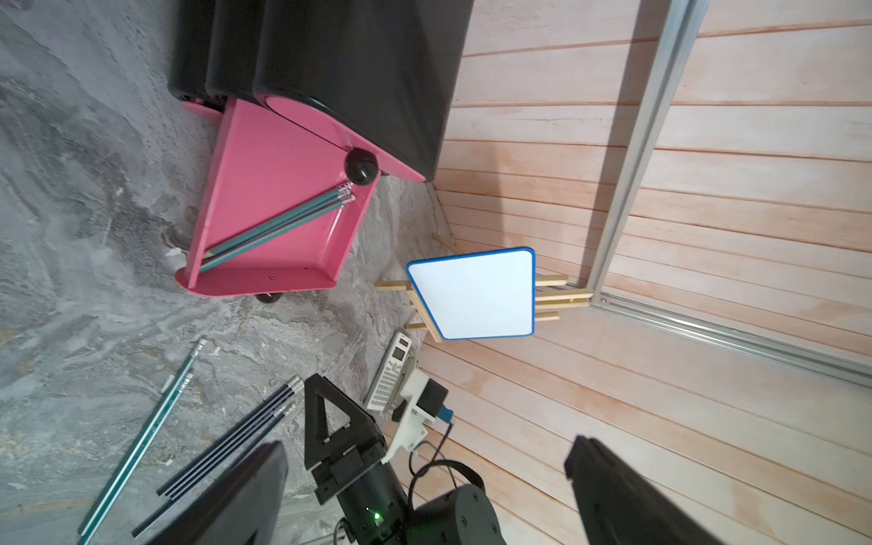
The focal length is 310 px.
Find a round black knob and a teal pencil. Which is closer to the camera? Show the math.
Round black knob: at (361, 163), depth ≈ 26.4 cm
Teal pencil: at (343, 190), depth ≈ 36.9 cm
Depths: 26.4 < 36.9
Closer to the camera: round black knob
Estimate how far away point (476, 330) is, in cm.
67.8
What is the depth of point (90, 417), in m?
0.273
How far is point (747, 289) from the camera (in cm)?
55.9
